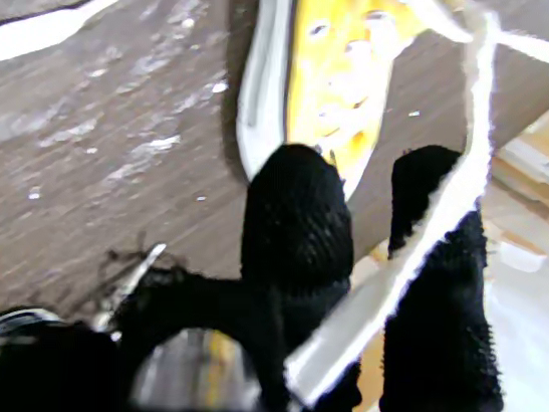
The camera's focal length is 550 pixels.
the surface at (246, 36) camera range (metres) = 0.26
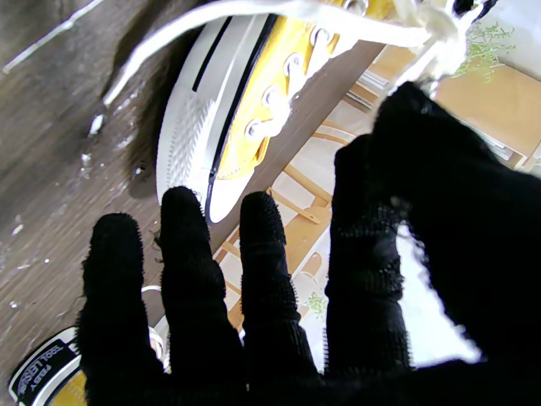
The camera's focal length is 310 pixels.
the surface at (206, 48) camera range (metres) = 0.15
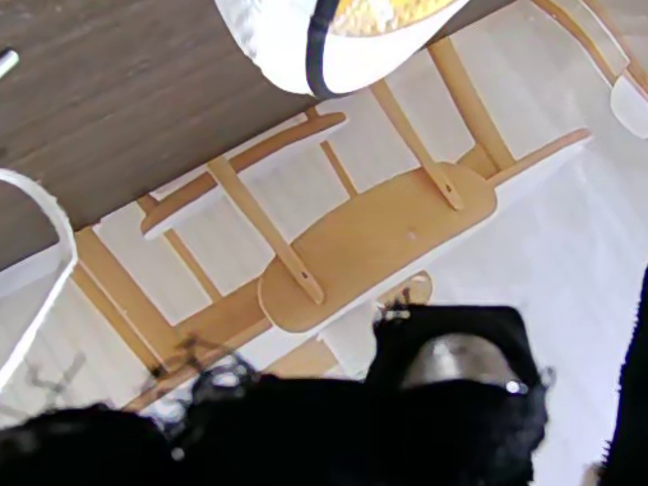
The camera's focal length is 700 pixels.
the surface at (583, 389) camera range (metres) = 0.50
